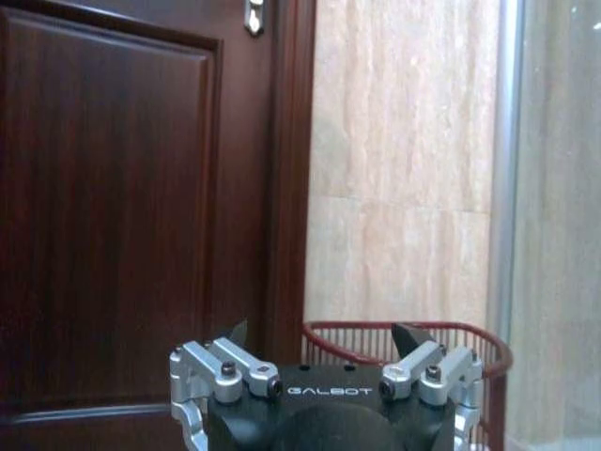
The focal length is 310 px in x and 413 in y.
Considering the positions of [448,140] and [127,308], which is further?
[448,140]

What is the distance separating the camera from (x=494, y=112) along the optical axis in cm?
74.9

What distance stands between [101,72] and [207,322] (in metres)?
0.44

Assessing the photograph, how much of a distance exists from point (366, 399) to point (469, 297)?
2.305 ft

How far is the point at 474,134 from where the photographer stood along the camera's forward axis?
0.73 meters

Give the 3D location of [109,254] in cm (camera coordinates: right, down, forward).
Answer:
(-40.8, 3.9, 62.5)

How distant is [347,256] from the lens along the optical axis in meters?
0.65

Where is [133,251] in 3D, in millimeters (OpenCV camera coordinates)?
(-364, 35, 637)

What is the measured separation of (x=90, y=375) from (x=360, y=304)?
57.3 centimetres

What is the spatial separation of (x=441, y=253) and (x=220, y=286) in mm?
508

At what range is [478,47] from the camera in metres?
0.74

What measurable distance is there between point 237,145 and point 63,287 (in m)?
0.41

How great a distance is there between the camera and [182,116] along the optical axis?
25.87 inches

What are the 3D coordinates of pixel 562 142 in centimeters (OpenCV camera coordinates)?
(67.5, -17.1, 81.0)

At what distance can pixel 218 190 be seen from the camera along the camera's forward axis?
678 mm

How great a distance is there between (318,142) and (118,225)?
43.4 cm

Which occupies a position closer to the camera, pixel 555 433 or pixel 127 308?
pixel 127 308

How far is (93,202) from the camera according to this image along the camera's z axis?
2.018ft

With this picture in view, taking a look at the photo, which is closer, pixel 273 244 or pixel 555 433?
pixel 273 244

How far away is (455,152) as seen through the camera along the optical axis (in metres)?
0.72

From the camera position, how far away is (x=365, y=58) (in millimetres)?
663
